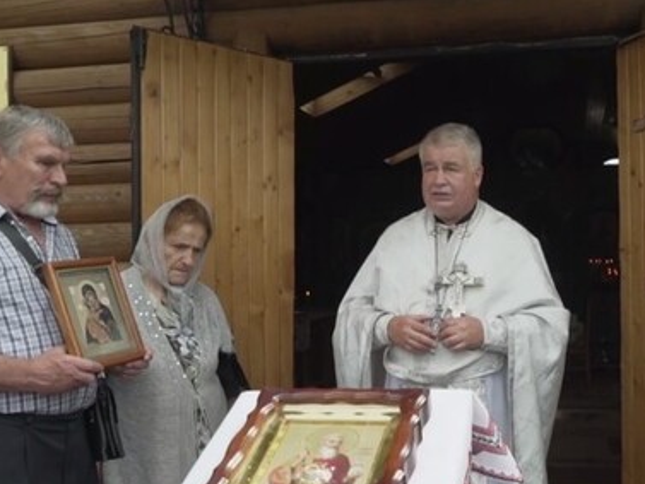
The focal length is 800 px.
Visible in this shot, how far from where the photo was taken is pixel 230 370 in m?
3.41

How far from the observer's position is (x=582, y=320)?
1124cm

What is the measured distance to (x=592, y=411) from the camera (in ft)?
29.9

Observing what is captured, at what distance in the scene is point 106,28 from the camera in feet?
14.8

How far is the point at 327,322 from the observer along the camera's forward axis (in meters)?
8.23

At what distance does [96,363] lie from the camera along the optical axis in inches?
98.8

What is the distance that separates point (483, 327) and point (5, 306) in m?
1.59

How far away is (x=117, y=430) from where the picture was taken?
9.39 ft

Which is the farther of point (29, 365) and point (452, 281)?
point (452, 281)

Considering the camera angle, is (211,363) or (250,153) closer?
(211,363)

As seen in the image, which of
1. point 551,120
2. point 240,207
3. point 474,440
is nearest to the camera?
point 474,440

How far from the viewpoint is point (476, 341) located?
9.38 feet

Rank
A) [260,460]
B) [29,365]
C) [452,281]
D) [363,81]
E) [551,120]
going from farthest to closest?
[551,120], [363,81], [452,281], [29,365], [260,460]

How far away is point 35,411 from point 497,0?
8.90 feet

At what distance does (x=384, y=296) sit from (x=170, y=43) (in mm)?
1655

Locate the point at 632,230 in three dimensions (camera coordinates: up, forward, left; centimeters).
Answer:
(6, 360, -144)

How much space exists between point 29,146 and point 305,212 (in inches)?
344

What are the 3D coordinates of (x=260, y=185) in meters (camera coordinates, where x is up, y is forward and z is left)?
(0.28, 4.16, 0.30)

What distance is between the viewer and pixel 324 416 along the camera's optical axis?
164 centimetres

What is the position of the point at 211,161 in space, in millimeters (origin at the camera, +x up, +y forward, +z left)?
(390, 4042, 534)

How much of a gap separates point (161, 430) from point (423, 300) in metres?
1.09

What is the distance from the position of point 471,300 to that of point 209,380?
1.08 meters

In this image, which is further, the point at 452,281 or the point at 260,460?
the point at 452,281
